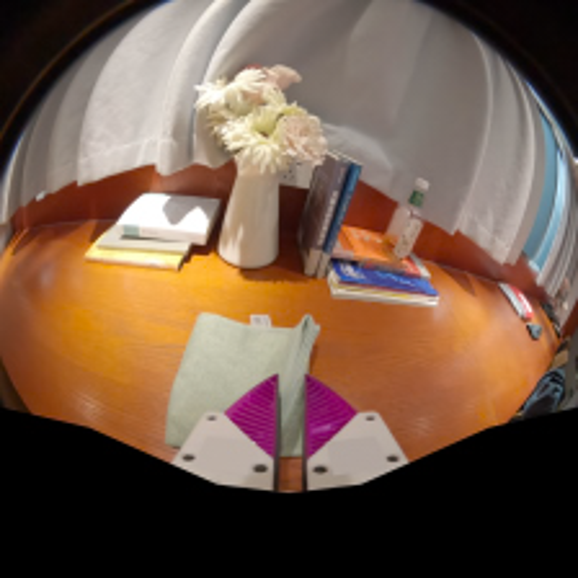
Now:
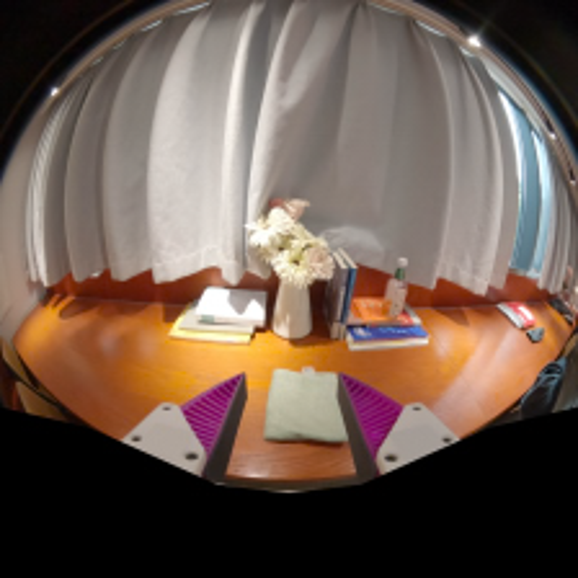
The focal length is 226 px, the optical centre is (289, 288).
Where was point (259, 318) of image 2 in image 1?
[199, 232]
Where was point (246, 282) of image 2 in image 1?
[194, 186]
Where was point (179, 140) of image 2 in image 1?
out of view
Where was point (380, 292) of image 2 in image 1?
[380, 227]
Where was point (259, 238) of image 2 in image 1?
[210, 97]
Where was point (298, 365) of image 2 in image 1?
[244, 310]
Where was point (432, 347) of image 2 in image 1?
[440, 312]
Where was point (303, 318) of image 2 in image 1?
[264, 237]
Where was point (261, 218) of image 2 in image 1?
[223, 79]
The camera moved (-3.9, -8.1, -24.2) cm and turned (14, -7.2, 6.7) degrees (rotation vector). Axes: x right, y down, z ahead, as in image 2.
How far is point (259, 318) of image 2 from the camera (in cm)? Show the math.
In image 1: (199, 232)
Lens distortion: too large to triangulate
Depth by eye ≈ 68.7 cm
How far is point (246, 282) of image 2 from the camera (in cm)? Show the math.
In image 1: (194, 186)
Lens distortion: too large to triangulate
Depth by eye ≈ 80.5 cm
